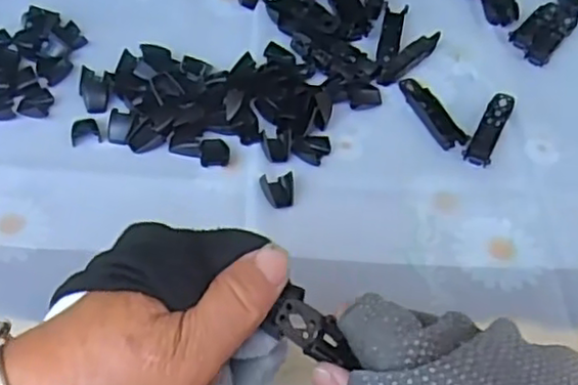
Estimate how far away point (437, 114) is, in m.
0.462
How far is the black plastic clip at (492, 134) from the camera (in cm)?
45.3
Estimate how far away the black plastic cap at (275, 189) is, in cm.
42.2
